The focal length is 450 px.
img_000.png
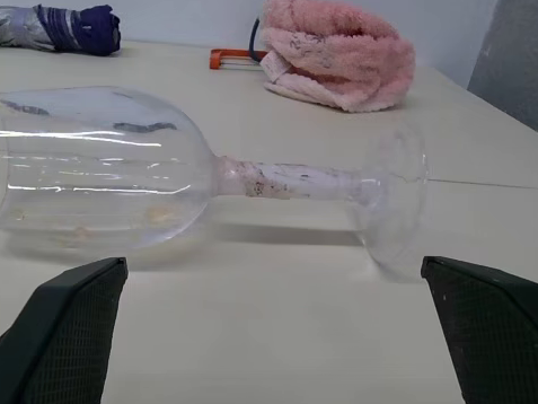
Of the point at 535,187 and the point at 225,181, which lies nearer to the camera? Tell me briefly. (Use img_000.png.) The point at 225,181 is closer.
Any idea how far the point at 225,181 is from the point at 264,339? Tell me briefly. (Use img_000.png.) Around 72 mm, point to point.
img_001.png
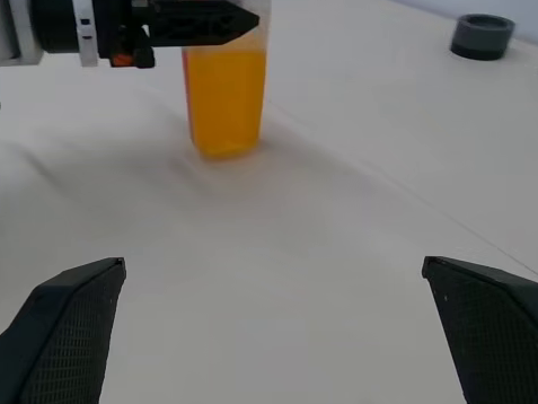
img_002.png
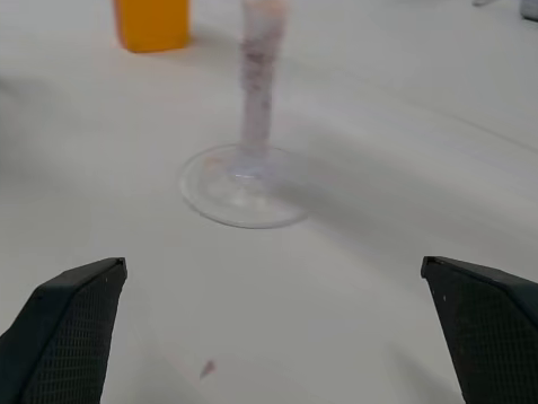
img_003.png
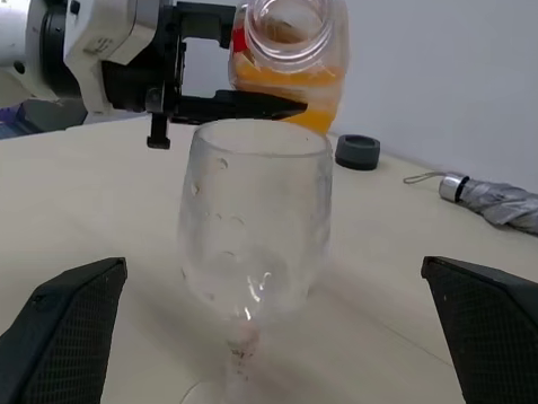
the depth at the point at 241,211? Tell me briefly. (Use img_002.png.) 195 mm.
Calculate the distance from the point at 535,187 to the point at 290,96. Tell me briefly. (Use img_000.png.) roughly 239 mm
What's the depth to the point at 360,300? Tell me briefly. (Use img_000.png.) About 192 mm from the camera.
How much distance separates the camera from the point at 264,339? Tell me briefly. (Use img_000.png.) It's about 162 mm away.
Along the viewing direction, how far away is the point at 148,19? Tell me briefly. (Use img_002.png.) About 338 mm from the camera.
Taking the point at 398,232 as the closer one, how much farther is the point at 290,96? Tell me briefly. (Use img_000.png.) Something like 263 mm.
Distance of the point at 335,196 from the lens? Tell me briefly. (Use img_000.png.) Around 215 mm.
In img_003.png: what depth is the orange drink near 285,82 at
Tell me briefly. Roughly 232 mm.
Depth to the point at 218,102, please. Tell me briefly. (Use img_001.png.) Looks like 347 mm.
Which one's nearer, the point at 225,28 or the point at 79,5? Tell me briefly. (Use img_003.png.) The point at 79,5.
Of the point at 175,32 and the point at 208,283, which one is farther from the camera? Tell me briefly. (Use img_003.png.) The point at 175,32 is the farther one.
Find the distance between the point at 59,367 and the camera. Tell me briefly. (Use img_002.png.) Roughly 61 mm.
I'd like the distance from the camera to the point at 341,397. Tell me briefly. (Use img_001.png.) The depth is 208 mm.
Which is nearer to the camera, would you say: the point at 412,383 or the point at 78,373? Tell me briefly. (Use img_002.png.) The closer one is the point at 78,373.
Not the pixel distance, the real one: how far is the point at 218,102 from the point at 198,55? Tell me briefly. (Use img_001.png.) About 43 mm.
